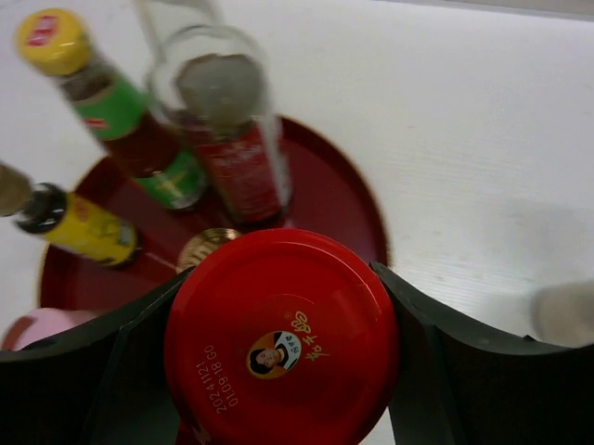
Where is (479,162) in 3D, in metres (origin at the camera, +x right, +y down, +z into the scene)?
(0.175, -0.061, 0.351)

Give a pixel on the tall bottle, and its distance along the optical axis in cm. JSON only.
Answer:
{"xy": [227, 139], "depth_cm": 20.2}

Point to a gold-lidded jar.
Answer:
[206,249]

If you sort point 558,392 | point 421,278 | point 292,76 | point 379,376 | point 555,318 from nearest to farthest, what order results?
point 558,392, point 379,376, point 555,318, point 421,278, point 292,76

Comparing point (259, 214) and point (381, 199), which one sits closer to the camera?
point (259, 214)

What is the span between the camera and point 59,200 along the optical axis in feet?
0.801

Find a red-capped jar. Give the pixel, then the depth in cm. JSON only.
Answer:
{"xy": [284, 338], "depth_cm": 9.7}

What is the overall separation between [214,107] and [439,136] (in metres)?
0.253

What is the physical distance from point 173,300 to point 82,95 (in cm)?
15.3

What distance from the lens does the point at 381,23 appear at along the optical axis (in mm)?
412

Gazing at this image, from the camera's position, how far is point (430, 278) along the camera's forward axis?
12.54 inches

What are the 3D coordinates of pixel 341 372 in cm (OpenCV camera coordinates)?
(1.1, 3.8, 9.5)

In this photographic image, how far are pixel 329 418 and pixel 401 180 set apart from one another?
0.941ft

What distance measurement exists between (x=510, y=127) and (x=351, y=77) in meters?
0.169

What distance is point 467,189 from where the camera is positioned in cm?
34.3

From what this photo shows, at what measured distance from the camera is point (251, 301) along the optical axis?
0.099 metres

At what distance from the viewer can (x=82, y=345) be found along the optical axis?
0.233 ft

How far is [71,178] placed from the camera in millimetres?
369

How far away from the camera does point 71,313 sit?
0.756 ft

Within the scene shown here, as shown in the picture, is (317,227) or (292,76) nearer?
(317,227)
